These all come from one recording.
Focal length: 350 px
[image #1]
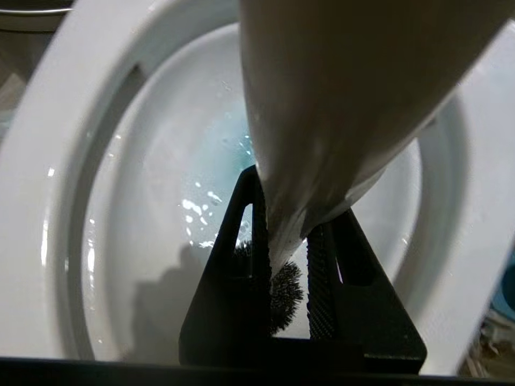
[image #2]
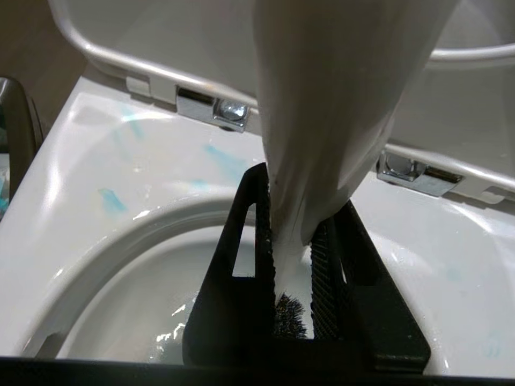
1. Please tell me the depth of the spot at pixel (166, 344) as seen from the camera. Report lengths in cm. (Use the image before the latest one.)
About 28.3 cm from the camera.
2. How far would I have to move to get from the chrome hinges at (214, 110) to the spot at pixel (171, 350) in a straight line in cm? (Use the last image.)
23.5 cm or so.
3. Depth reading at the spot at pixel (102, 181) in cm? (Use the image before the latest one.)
27.0 cm.
